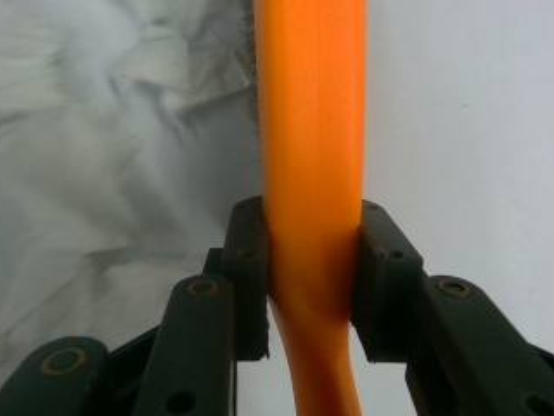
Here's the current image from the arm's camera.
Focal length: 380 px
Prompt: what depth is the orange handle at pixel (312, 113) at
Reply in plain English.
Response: In camera coordinates, the orange handle at pixel (312, 113) has a depth of 8.0 cm.

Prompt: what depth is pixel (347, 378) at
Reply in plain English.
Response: In camera coordinates, pixel (347, 378) has a depth of 9.8 cm.

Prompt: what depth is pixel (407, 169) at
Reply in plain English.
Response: In camera coordinates, pixel (407, 169) has a depth of 16.9 cm.

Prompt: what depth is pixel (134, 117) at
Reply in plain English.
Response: In camera coordinates, pixel (134, 117) has a depth of 12.8 cm.

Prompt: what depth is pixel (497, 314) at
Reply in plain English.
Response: In camera coordinates, pixel (497, 314) has a depth of 6.4 cm.

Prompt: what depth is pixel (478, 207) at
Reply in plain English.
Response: In camera coordinates, pixel (478, 207) has a depth of 18.6 cm.

